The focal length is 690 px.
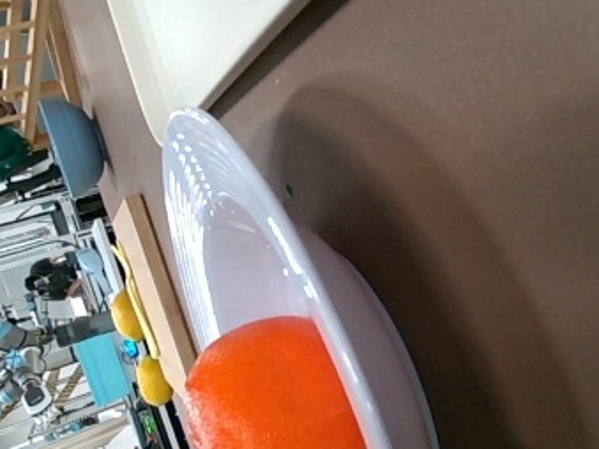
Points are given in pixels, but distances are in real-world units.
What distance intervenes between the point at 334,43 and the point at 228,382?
103 millimetres

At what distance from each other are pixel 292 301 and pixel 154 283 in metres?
0.455

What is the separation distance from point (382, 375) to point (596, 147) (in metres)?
0.075

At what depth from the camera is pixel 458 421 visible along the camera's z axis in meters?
0.179

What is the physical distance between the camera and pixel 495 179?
0.134 metres

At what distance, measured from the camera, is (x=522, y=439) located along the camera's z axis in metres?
0.151

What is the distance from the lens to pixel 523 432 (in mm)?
149

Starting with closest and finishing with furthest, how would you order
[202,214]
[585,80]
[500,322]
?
[585,80] < [500,322] < [202,214]

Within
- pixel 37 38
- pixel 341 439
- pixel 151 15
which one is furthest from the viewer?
pixel 37 38

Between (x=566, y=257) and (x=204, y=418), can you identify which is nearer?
(x=566, y=257)

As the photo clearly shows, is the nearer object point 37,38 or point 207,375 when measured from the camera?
point 207,375

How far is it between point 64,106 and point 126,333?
0.346m

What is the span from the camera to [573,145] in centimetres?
11.0

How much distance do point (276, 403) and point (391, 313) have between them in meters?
0.043

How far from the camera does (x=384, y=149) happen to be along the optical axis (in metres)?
0.176

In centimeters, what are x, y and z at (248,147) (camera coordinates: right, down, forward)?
(-2.1, -3.2, 29.3)

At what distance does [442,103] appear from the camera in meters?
0.144

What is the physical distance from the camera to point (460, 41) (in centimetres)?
13.2

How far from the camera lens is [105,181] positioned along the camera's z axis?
1.056 metres

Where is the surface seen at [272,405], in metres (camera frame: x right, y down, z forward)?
(-0.007, 0.053, 0.198)

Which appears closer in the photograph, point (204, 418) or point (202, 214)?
point (204, 418)

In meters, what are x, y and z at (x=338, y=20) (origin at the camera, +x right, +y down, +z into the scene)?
(0.010, -0.052, 0.179)

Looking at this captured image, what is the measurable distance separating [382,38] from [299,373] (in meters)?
0.097
